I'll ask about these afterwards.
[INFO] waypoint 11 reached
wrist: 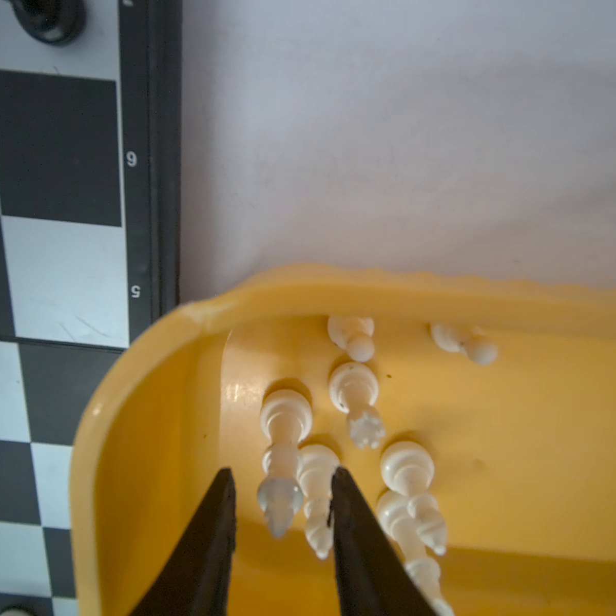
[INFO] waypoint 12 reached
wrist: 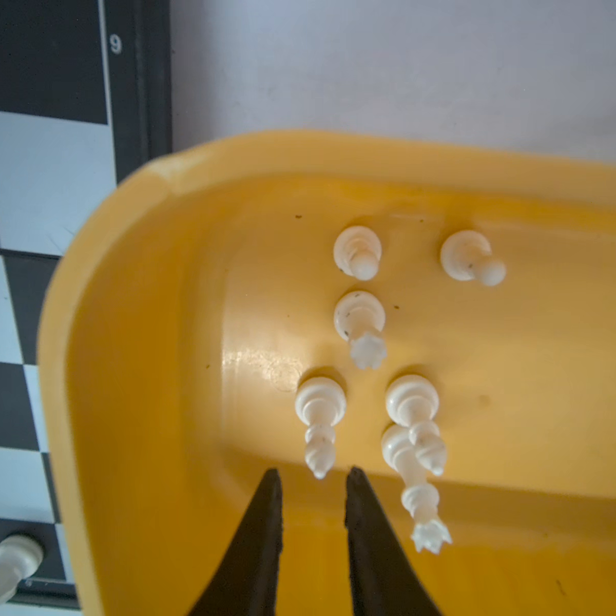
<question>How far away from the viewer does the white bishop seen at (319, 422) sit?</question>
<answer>~12.3 cm</answer>
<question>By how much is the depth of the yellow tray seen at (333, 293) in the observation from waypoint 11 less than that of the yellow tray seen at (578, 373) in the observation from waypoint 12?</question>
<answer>7.6 cm</answer>
